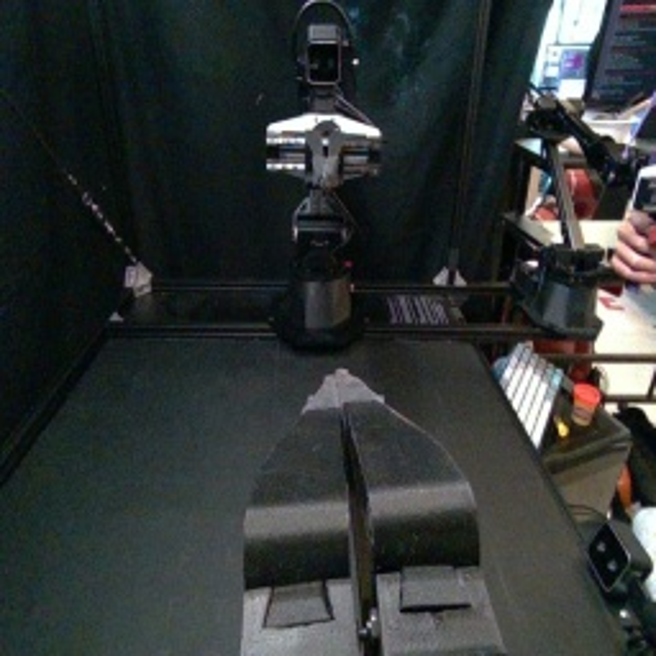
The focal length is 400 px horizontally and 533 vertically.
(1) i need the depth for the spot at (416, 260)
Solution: 99.7 centimeters
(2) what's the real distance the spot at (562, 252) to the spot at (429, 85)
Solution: 37.8 centimeters
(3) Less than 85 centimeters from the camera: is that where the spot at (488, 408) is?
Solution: yes
